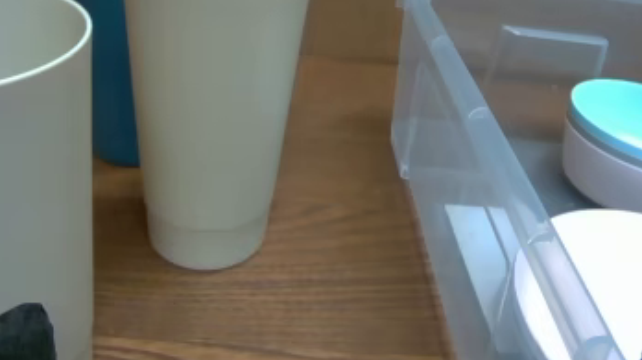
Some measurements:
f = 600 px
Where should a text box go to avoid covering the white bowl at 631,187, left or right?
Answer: Left
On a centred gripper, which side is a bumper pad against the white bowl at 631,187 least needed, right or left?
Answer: Left
